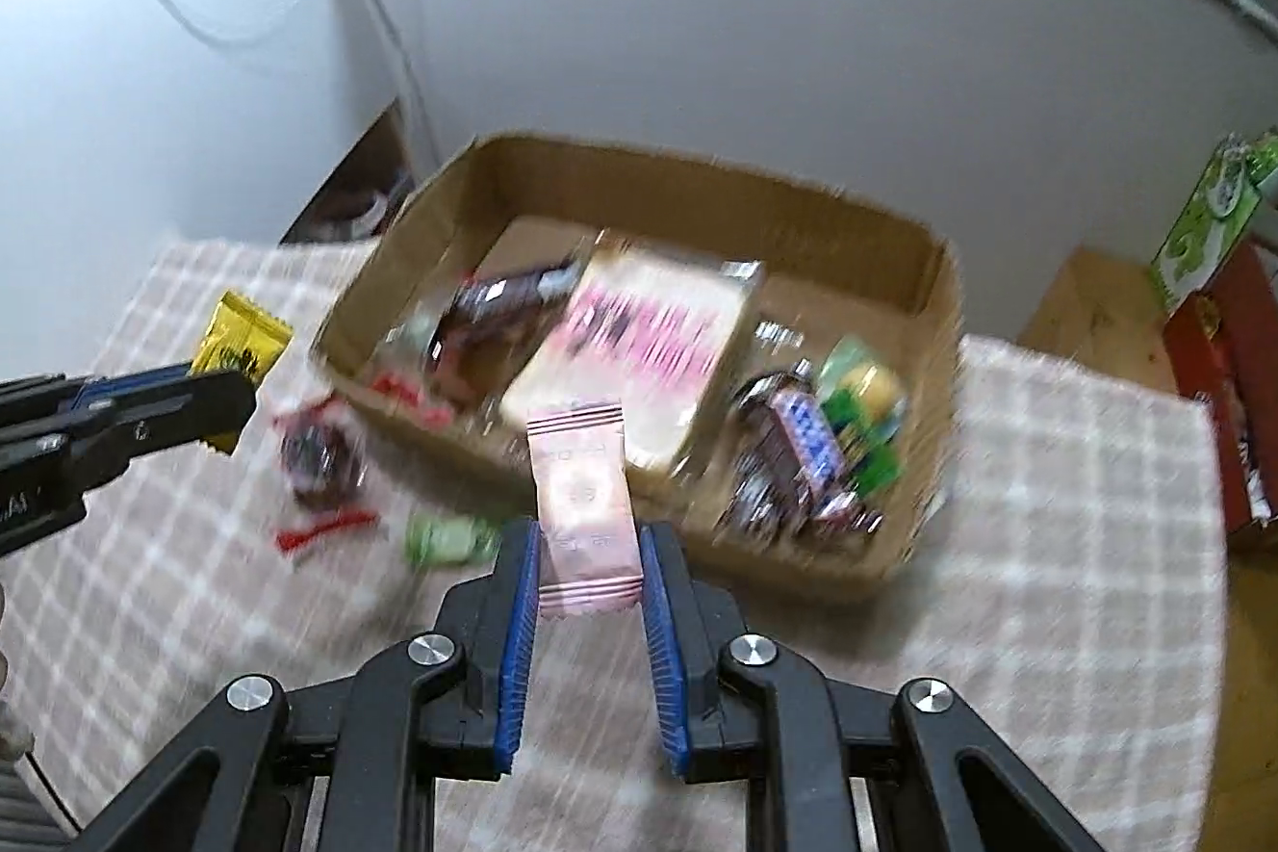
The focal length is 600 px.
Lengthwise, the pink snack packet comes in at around 4.6 centimeters.
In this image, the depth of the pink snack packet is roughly 11.9 centimeters.
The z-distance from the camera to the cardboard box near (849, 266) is 27.3 centimeters.
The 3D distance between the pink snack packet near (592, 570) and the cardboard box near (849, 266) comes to 22.6 centimeters.
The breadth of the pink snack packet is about 2.0 centimeters.
